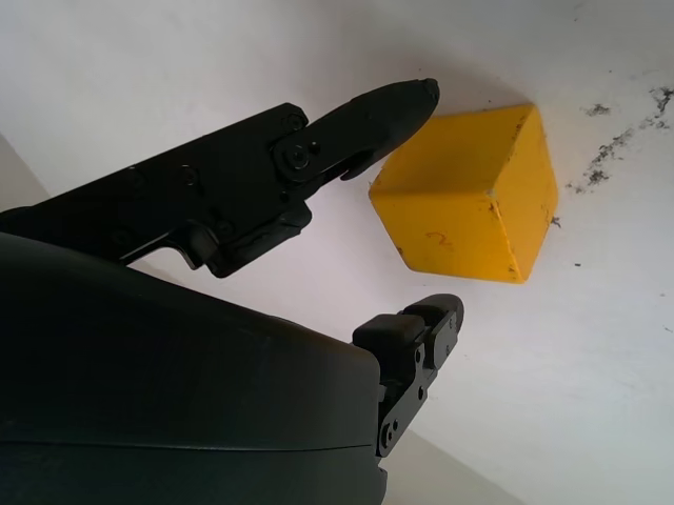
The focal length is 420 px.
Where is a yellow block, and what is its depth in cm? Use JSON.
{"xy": [468, 195], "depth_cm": 12.7}
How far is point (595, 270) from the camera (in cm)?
19.1
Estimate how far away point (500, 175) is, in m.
0.125
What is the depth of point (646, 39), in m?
0.114
